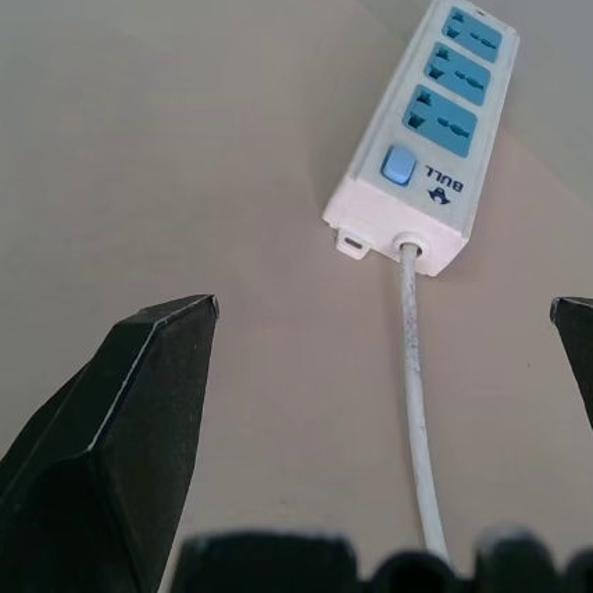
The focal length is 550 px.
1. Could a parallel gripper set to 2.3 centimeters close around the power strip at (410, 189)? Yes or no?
no
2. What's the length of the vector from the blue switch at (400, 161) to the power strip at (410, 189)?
1.3 centimeters
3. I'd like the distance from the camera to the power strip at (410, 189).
22.8 centimeters
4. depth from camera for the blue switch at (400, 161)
23.0 centimeters
